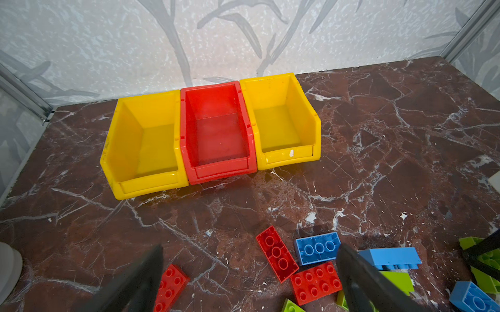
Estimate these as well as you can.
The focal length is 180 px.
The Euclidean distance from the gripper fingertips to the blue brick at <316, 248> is 8 inches.
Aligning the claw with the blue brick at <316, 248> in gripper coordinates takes 4 inches right and 6 inches down.
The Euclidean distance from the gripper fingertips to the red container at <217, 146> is 12 inches.
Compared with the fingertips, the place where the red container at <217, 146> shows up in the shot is higher.
